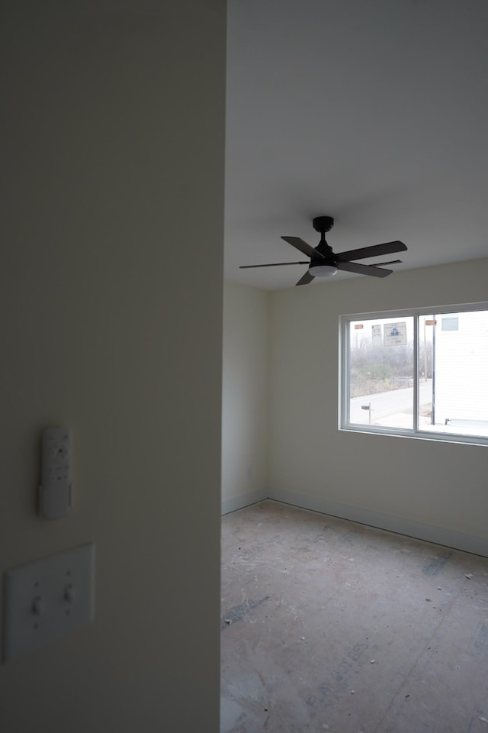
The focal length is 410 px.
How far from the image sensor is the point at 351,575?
3.24 metres

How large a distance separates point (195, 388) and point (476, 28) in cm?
140

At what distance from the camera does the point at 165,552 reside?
837mm

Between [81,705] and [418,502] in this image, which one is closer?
[81,705]

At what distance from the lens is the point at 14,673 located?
60 centimetres

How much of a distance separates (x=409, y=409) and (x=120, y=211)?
398cm

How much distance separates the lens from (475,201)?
2.47m

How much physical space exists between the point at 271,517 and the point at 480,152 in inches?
149

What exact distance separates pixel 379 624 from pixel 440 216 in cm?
271

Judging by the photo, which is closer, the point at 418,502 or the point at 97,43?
the point at 97,43

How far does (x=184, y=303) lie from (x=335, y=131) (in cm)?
138

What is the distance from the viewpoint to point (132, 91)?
2.56ft

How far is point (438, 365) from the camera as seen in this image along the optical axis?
3994mm

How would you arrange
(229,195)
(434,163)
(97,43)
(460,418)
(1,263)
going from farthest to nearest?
(460,418) > (229,195) > (434,163) > (97,43) > (1,263)

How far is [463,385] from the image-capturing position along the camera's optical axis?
384cm

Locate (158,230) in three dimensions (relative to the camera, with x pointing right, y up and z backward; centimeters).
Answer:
(-17, 27, -83)

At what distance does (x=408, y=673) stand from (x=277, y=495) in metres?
2.87

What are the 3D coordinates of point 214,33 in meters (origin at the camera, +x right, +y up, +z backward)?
(-0.07, 0.79, -0.97)

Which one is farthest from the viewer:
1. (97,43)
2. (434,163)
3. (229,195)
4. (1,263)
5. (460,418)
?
(460,418)

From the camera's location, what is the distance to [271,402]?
520 centimetres

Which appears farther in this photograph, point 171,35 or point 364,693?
point 364,693

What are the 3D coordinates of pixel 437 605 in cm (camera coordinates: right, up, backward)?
(136, -167, -285)

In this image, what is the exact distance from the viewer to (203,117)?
3.05ft
